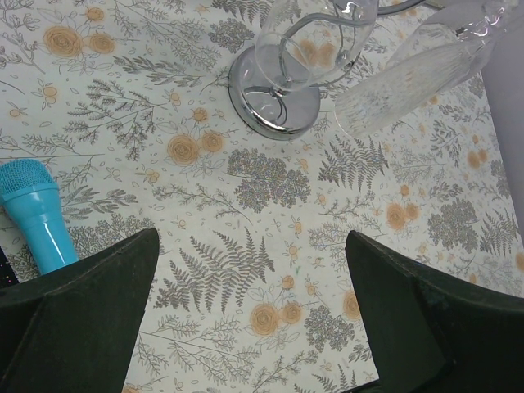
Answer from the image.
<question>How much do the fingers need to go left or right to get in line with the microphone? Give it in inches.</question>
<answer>8.0 to the left</answer>
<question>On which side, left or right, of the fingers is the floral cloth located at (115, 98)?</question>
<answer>left</answer>
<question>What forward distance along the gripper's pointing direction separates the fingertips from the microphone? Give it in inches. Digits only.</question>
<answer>4.0</answer>
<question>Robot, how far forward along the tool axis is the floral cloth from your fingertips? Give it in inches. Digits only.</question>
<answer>10.0</answer>
